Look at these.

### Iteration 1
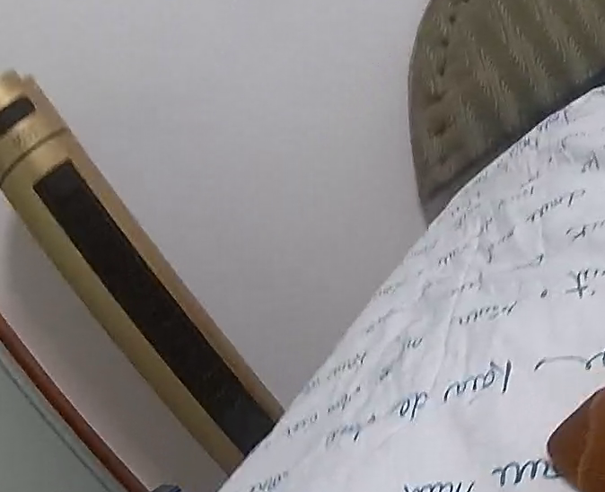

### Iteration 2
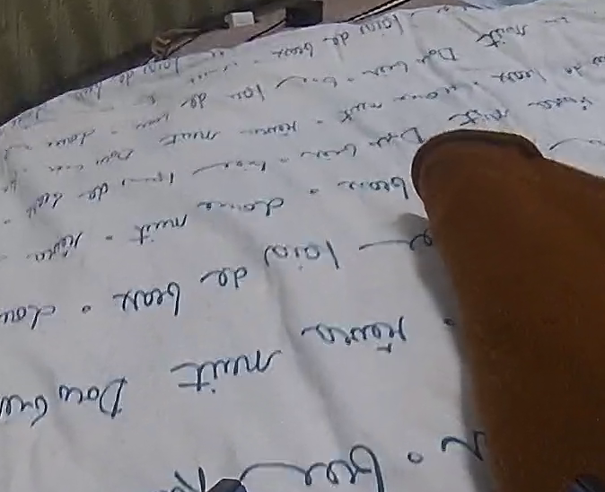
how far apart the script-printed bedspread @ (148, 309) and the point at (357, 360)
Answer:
4.6 inches
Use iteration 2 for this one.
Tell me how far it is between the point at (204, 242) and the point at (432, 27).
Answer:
12.9 inches
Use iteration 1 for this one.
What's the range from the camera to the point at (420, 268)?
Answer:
23.3 inches
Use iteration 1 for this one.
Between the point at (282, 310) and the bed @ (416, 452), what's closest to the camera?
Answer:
The bed @ (416, 452)
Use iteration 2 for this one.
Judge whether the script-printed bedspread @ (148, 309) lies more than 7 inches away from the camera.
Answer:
Yes
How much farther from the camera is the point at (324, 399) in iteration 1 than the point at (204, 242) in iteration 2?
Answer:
4.0 inches
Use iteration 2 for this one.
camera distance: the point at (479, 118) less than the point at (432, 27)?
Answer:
Yes
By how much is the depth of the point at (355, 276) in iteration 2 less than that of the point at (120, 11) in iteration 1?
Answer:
31.3 inches
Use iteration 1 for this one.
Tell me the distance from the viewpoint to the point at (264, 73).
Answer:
43.9 inches
